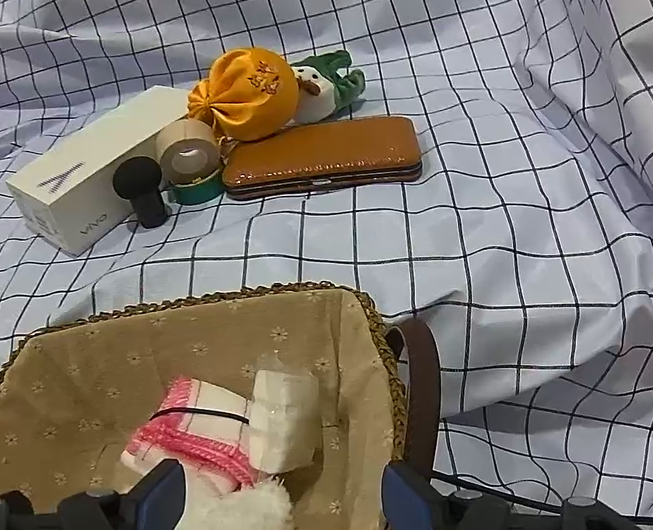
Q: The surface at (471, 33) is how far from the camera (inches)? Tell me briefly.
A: I'd estimate 20.5in.
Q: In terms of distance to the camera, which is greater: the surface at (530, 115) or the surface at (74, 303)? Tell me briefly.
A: The surface at (530, 115), by depth.
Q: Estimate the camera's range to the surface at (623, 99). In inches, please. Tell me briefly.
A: It's about 11.4in away.
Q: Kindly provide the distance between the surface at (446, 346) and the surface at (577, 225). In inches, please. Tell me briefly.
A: 5.1in
